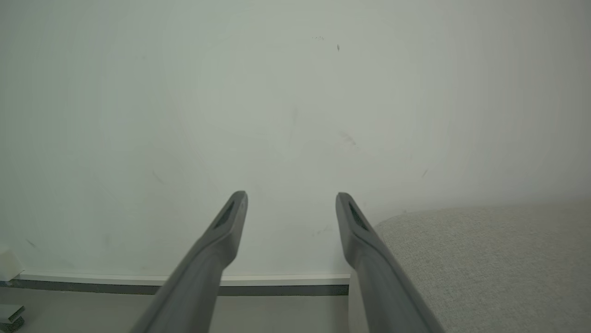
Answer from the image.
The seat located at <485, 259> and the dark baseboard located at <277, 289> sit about 51 centimetres from each other.
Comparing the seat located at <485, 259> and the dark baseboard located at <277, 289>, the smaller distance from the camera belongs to the seat.
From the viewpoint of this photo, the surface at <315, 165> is 48 centimetres away.
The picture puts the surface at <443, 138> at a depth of 44 centimetres.
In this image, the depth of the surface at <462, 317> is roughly 20 centimetres.
